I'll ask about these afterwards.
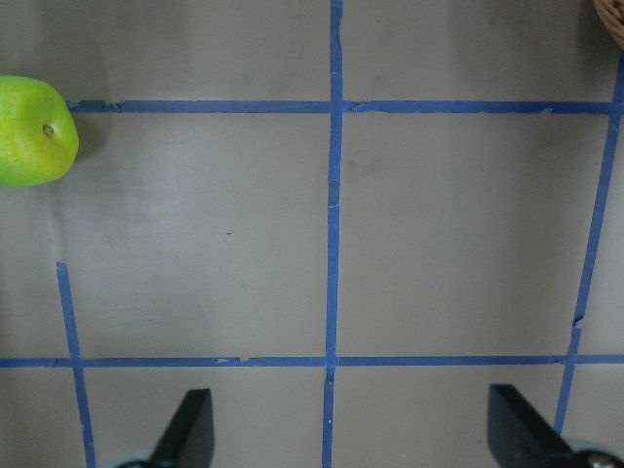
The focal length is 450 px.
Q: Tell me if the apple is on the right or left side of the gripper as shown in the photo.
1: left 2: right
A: 1
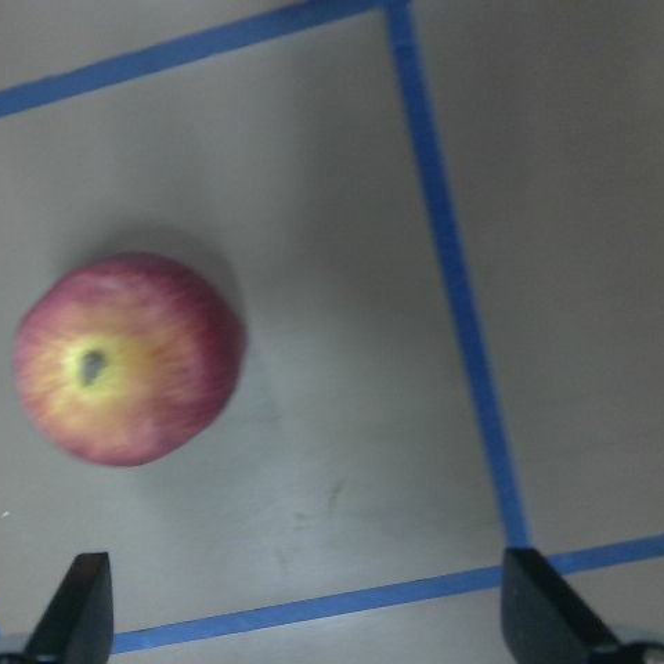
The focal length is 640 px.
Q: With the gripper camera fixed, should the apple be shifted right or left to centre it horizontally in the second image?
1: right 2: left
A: 1
